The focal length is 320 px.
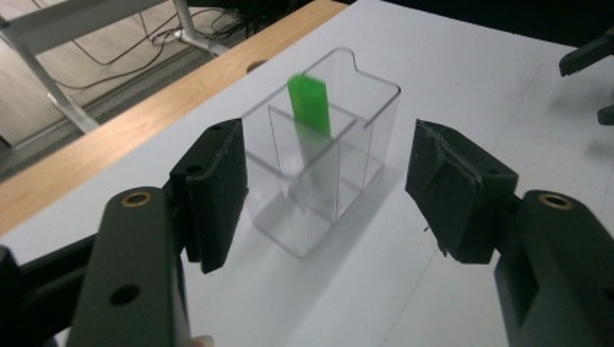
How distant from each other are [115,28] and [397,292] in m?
2.476

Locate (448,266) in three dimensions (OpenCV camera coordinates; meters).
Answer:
(0.106, 0.070, 0.236)

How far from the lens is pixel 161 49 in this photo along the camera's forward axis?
1.813m

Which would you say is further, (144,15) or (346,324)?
(144,15)

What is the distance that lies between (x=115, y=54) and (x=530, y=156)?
2.118m

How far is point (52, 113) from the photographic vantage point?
1.433m

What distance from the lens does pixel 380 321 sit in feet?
0.700

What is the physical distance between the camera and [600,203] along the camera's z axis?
0.873ft

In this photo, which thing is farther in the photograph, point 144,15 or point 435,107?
point 144,15

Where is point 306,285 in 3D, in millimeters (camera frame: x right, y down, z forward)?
(-1, 83, 232)

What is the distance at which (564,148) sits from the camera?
1.010 ft

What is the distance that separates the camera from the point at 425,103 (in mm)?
361

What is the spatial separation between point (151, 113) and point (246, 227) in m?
0.241

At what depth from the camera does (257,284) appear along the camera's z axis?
0.767ft

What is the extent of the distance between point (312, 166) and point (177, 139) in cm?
22.2

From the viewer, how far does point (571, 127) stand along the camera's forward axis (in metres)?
0.326

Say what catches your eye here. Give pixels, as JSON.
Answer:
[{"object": "clear plastic divided box", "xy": [319, 174]}]

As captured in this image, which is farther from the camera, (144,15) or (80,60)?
(144,15)
